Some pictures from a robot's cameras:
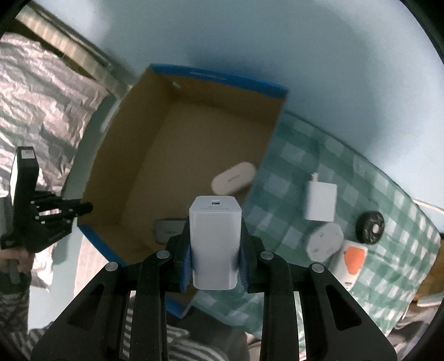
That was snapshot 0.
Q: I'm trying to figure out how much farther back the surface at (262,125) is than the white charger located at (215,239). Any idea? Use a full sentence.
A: The additional distance from the camera to the surface at (262,125), beyond the white charger located at (215,239), is 0.196 m.
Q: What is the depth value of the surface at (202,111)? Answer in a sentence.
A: The distance between the camera and the surface at (202,111) comes out to 0.316 m.
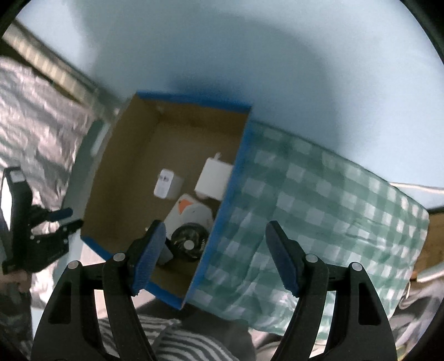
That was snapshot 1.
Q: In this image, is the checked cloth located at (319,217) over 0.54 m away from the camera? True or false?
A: false
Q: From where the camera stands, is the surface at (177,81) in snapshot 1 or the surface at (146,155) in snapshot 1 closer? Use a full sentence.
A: Comparing the surface at (177,81) in snapshot 1 and the surface at (146,155) in snapshot 1, the smaller distance from the camera belongs to the surface at (177,81) in snapshot 1.
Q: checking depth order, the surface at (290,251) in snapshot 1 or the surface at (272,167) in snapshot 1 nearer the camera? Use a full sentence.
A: Of the surface at (272,167) in snapshot 1 and the surface at (290,251) in snapshot 1, the one nearer the lens is the surface at (290,251) in snapshot 1.
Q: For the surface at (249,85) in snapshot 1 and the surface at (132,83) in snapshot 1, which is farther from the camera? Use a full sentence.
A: Depth comparison of the surface at (249,85) in snapshot 1 and the surface at (132,83) in snapshot 1: the farther is the surface at (132,83) in snapshot 1.
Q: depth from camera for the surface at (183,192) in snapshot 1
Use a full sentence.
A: Along the camera's viewing axis, the surface at (183,192) in snapshot 1 is 0.336 m out.
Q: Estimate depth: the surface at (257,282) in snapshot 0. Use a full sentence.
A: The distance between the camera and the surface at (257,282) in snapshot 0 comes out to 0.063 m.
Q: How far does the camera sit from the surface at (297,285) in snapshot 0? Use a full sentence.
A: The distance between the camera and the surface at (297,285) in snapshot 0 comes out to 0.062 m.
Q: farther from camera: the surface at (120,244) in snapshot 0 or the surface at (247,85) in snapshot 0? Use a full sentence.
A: For the surface at (120,244) in snapshot 0 versus the surface at (247,85) in snapshot 0, the deeper object is the surface at (120,244) in snapshot 0.
